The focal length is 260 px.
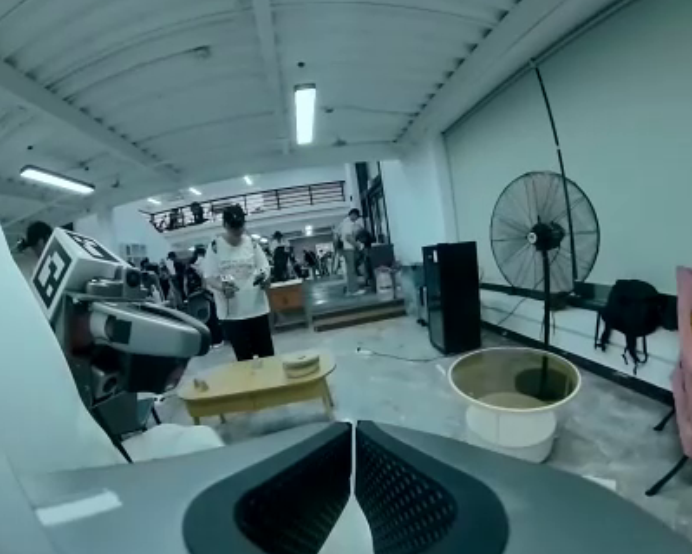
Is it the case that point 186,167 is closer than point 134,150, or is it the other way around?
point 134,150

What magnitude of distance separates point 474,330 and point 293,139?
11.101 ft

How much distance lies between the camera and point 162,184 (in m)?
3.722

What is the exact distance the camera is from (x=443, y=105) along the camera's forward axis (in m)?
2.742

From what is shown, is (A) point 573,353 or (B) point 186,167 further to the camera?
(B) point 186,167

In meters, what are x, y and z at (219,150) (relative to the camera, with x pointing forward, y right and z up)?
(3.494, -1.868, 1.882)

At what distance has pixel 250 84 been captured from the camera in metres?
2.244

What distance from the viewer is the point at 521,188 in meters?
1.377

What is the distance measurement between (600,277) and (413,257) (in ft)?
10.314

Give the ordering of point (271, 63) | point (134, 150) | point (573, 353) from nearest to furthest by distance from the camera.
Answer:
point (573, 353) → point (271, 63) → point (134, 150)

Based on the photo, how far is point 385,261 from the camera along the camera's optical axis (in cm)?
487.2

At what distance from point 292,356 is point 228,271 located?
0.789 metres

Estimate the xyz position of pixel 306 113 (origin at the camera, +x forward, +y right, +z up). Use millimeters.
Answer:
(2440, -414, 1663)

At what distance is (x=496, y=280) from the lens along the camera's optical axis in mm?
2818

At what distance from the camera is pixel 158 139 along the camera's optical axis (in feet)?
8.954

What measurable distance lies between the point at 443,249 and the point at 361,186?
3.451 metres

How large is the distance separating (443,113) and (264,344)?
3.249 m

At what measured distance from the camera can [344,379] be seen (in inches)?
87.64

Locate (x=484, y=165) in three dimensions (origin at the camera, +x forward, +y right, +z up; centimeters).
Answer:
(270.3, 159.4, 131.4)

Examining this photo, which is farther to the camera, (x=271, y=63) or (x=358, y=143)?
(x=358, y=143)

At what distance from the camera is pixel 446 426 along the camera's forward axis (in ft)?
4.444

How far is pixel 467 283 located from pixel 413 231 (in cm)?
231.8

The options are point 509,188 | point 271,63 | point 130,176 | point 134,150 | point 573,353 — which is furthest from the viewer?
point 130,176
